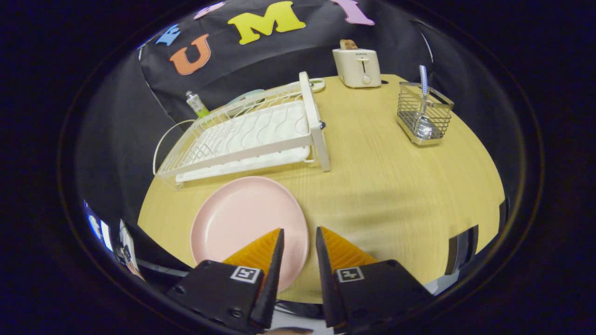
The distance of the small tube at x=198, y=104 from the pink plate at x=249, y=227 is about 63.6 cm.
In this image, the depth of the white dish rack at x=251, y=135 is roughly 33.1 cm.
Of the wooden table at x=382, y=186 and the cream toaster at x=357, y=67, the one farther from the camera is the cream toaster.
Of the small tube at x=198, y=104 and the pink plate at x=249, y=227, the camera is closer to the pink plate.
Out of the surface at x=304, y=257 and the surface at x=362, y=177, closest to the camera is the surface at x=304, y=257.
